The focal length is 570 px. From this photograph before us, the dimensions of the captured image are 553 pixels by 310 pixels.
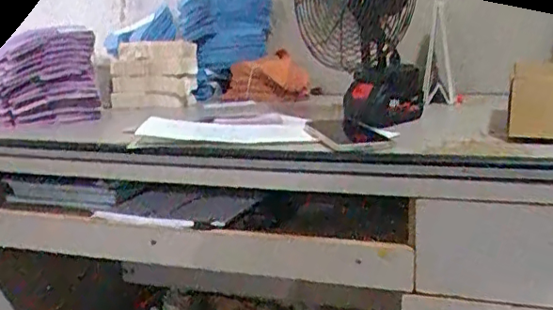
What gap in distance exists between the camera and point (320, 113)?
0.97 m

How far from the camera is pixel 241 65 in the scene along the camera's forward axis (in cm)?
107.0

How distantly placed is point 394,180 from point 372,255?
98mm

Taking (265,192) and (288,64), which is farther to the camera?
(288,64)

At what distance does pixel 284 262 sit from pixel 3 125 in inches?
20.46

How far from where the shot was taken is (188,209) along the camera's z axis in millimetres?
810

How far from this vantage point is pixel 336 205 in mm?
697

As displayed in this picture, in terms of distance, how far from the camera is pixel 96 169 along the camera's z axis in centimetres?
87.6

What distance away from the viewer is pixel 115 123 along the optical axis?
1108 mm

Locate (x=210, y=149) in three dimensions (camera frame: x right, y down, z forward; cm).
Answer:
(-9.1, -0.7, 78.4)

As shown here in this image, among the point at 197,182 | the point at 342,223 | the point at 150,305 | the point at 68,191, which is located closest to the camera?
the point at 342,223

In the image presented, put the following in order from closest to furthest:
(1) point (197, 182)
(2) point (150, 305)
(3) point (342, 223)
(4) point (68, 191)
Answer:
(3) point (342, 223) < (1) point (197, 182) < (4) point (68, 191) < (2) point (150, 305)

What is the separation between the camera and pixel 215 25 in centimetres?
110.2

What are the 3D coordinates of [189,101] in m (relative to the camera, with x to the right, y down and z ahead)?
(-0.168, -0.102, 1.097)

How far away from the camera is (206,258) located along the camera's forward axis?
786mm

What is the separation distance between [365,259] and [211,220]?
8.90 inches

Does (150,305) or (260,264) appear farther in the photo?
(150,305)

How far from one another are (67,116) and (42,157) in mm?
76

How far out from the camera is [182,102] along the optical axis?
1087mm

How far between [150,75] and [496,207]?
652 millimetres

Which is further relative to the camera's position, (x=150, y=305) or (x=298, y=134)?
(x=150, y=305)

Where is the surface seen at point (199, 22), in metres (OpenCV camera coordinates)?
(-0.153, -0.265, 1.135)

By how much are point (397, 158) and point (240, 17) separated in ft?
1.67
